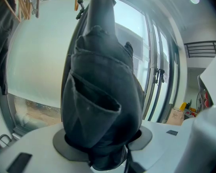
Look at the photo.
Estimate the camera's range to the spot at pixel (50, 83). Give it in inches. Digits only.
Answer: 11.9
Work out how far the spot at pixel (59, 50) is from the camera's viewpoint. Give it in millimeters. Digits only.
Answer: 288
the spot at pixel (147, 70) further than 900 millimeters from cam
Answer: nope
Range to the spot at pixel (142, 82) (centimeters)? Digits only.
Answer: 60.9
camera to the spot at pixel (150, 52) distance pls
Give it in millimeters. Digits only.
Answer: 592
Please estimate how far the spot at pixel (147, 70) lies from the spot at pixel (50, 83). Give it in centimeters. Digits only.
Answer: 92.2
